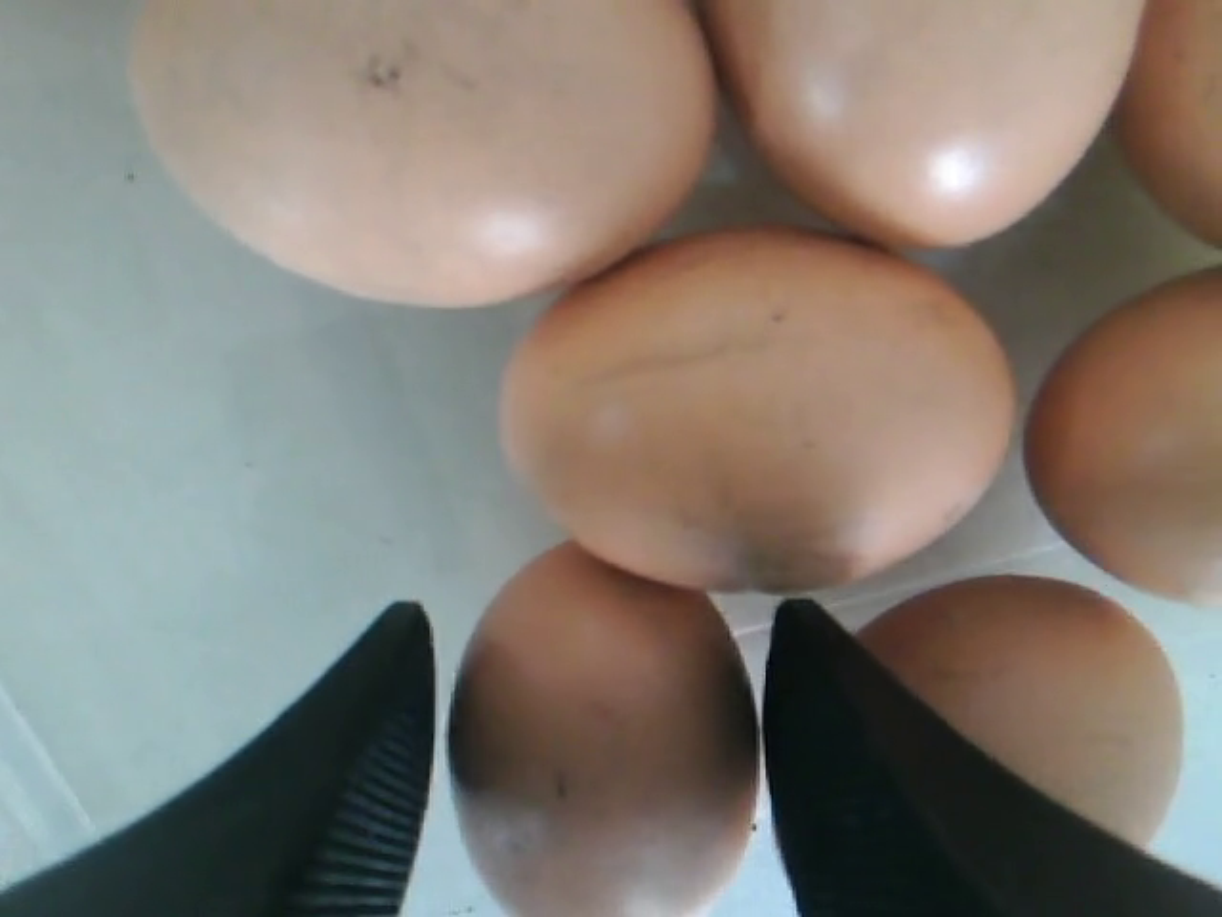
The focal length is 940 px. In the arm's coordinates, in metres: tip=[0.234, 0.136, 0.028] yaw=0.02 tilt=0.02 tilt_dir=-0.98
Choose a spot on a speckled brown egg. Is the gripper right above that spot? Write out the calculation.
Speckled brown egg: pixel (1037, 667)
Where the gripper would land: (603, 668)
Gap right in the image: about 0.049 m
Gap up in the image: about 0.009 m
Image right, in the arm's axes = (cos(yaw), sin(yaw)) = (cos(0.02), sin(0.02)) = (1.000, 0.020)
Image up, in the arm's axes = (-sin(yaw), cos(yaw)) = (-0.020, 1.000)
Move = gap right * image right + gap up * image up = 0.049 * (1.000, 0.020) + 0.009 * (-0.020, 1.000) = (0.049, 0.010) m
Target = tip + move = (0.234, 0.136) + (0.049, 0.010) = (0.283, 0.146) m
Distance to move = sqrt(0.049^2 + 0.010^2) = 0.050 m
Lined up (within 0.02 m)? 0.050 >= 0.02, so no
